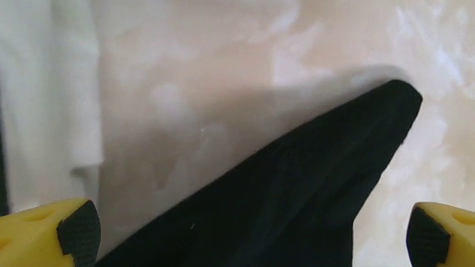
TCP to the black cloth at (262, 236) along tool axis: 3.2 centimeters.
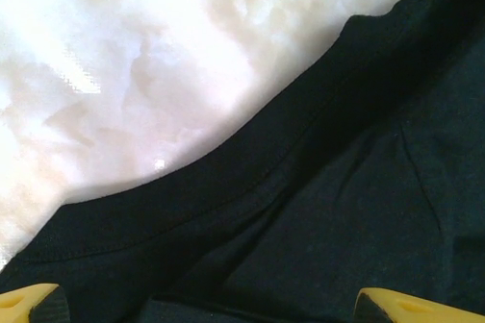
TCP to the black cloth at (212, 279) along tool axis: 4.8 centimeters.
